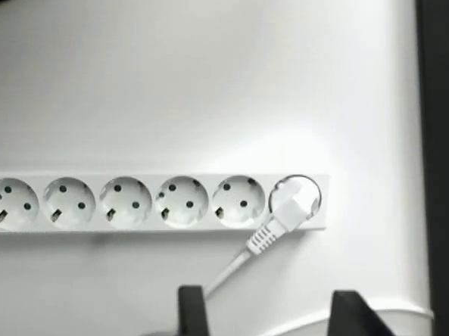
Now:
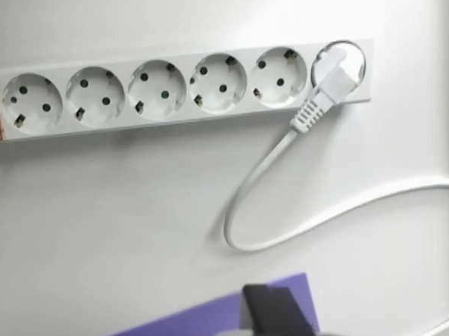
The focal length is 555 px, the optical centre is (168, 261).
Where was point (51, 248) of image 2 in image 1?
[23, 330]
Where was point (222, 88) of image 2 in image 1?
[189, 204]
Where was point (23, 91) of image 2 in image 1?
[7, 190]
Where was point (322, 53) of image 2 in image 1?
[280, 184]
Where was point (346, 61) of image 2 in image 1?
[300, 194]
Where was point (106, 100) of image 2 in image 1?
[81, 205]
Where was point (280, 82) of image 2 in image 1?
[243, 203]
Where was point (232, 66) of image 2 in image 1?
[197, 186]
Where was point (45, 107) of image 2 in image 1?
[26, 206]
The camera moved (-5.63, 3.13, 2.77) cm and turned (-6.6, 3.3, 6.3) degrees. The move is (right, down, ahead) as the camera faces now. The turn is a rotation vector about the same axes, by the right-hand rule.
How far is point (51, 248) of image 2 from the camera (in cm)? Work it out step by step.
Match in image 1: (23, 330)
Lens distortion: small
With the camera's turn undone = (23, 330) rotated by (6.6, -3.3, -6.3) degrees = (-5, 284)
Disparity in x = -5 - 51 = -56 px
Pixels from centre = -5 - 168 = -173 px
Depth = (focal length * move right - pixels from centre * move ahead) / disparity = (555 * (-5.63) - (-173) * 2.77) / (-56) = (-3124.65 - (-479.21)) / (-56) = -2645.44 / (-56) = 47.2 cm
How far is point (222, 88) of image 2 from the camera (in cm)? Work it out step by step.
Match in image 1: (189, 204)
Lens distortion: small
With the camera's turn undone = (189, 204) rotated by (6.6, -3.3, -6.3) degrees = (147, 138)
Disparity in x = 147 - 222 = -75 px
Pixels from centre = 147 - 168 = -21 px
Depth = (focal length * move right - pixels from centre * move ahead) / disparity = (555 * (-5.63) - (-21) * 2.77) / (-75) = (-3124.65 - (-58.17)) / (-75) = -3066.48 / (-75) = 40.9 cm
